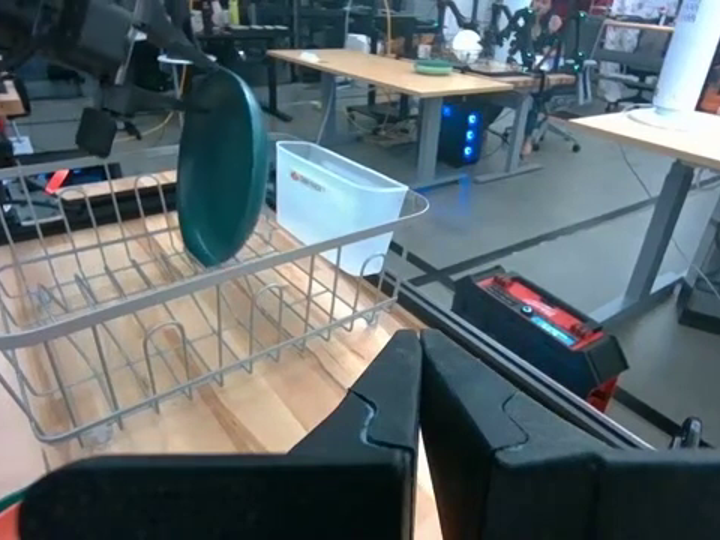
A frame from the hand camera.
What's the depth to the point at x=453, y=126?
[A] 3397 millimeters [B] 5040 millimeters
[A]
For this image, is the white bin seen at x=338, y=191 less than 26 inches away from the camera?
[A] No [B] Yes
[B]
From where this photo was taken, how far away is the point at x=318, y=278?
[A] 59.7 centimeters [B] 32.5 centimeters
[A]
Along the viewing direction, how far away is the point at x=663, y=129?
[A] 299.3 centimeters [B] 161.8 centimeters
[B]
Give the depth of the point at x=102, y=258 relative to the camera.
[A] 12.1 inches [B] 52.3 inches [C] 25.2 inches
[C]
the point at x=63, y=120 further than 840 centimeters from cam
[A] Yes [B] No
[B]
